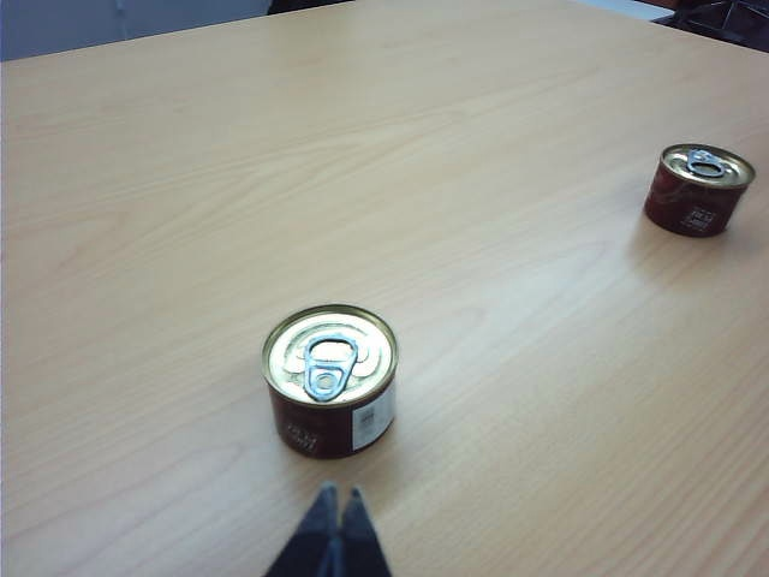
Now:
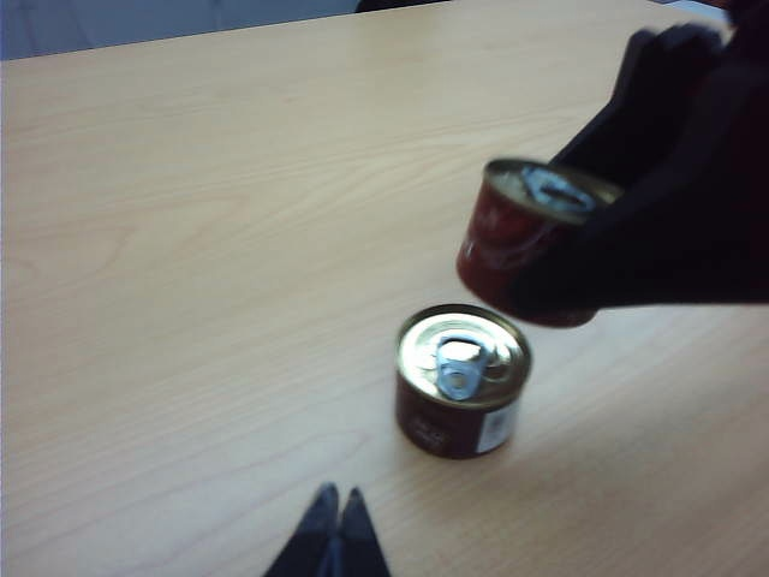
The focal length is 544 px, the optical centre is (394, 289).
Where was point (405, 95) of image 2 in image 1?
[298, 98]
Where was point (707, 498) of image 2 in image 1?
[573, 466]
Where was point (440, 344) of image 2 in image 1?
[311, 346]
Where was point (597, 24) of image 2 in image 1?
[490, 18]
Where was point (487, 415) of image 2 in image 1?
[354, 412]
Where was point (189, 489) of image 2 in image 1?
[55, 523]
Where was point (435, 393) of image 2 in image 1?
[302, 396]
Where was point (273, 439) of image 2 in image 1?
[146, 461]
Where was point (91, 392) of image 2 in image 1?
out of view
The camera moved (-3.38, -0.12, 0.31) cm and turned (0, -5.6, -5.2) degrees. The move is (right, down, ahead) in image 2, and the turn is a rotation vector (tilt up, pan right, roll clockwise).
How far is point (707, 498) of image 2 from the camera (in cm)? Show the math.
Same point in image 1: (573, 466)
Lens distortion: small
Without the rotation = (573, 466) rotated by (0, 5.6, 5.2) degrees = (616, 491)
Parallax in x = 616 - 707 = -91 px
Pixels from centre = 616 - 394 = 222 px
Depth = (focal length * move right - pixels from centre * move ahead) / parallax = (544 * (-3.38) - 222 * 0.31) / (-91) = (-1838.72 - 68.82) / (-91) = -1907.54 / (-91) = 21.0 cm
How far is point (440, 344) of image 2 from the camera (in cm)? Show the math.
Same point in image 1: (311, 346)
Lens distortion: small
Without the rotation = (311, 346) rotated by (0, 5.6, 5.2) degrees = (360, 340)
Parallax in x = 360 - 440 = -80 px
Pixels from centre = 360 - 394 = -34 px
Depth = (focal length * move right - pixels from centre * move ahead) / parallax = (544 * (-3.38) - (-34) * 0.31) / (-80) = (-1838.72 - (-10.54)) / (-80) = -1828.18 / (-80) = 22.9 cm
